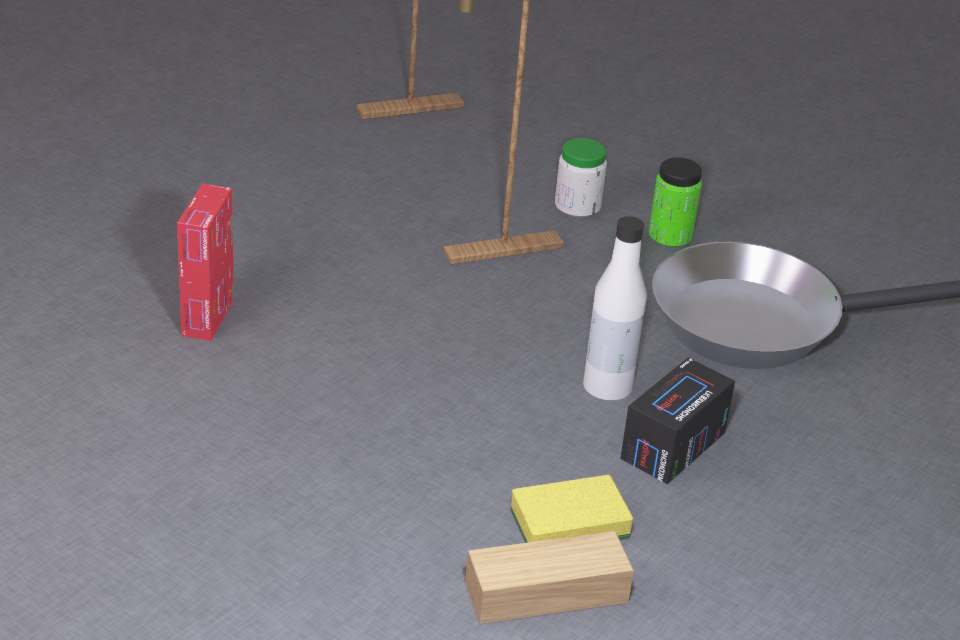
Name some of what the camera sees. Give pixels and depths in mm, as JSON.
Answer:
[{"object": "sponge", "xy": [571, 509], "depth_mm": 1855}, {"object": "pan", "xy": [761, 303], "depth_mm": 2241}]

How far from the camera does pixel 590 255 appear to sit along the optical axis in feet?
7.58

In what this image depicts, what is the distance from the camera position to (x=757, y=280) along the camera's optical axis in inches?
89.71

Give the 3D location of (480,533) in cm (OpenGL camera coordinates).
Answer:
(0.1, -22.9, -185.9)

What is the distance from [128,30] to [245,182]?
0.49m

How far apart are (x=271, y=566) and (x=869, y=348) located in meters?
0.84

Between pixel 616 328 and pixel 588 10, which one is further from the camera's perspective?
pixel 588 10

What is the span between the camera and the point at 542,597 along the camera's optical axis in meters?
1.75

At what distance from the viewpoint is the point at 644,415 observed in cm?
191.9

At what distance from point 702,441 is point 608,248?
43.1 centimetres

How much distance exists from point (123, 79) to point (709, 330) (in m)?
1.01

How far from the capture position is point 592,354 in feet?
6.69

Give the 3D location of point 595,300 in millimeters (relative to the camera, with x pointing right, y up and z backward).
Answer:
(134, 23, -2005)

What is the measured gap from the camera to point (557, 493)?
1.87m

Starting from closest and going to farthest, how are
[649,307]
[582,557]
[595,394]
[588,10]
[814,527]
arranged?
[582,557], [814,527], [595,394], [649,307], [588,10]

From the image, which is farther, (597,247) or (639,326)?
(597,247)

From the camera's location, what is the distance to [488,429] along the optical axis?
78.81 inches

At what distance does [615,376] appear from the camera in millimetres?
2041
